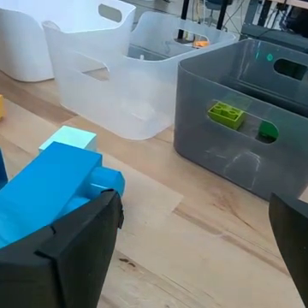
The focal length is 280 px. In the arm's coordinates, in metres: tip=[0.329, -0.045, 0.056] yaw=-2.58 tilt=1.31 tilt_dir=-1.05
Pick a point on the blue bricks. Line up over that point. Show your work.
Blue bricks: at (24, 193)
Spot straight below the gripper: (170, 302)
Error right in the picture ≈ -0.088 m
Error up in the picture ≈ 0.038 m
Picture right, in the arm's axes = (cos(yaw), sin(yaw)) = (cos(-2.58), sin(-2.58)) = (-0.846, -0.533)
Picture up, in the arm's axes = (-sin(yaw), cos(yaw)) = (0.533, -0.846)
Move = error right × picture right + error up × picture up = -0.088 × (-0.846, -0.533) + 0.038 × (0.533, -0.846) = (0.095, 0.015) m
Goal = tip + move = (0.329, -0.045) + (0.095, 0.015) = (0.424, -0.030) m
Length of the move = √(0.095² + 0.015²) = 0.096 m
Lined up to begin with (within 0.02 m)? 0.096 ≥ 0.02, so no
